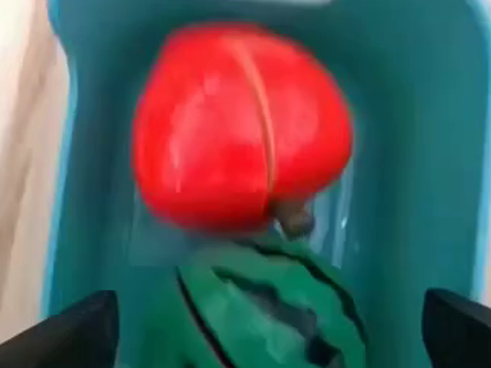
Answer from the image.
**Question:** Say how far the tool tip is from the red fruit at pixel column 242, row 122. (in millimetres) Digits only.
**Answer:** 43

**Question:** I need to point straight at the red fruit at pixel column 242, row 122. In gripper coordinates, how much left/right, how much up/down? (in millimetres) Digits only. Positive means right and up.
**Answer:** [-6, 38]

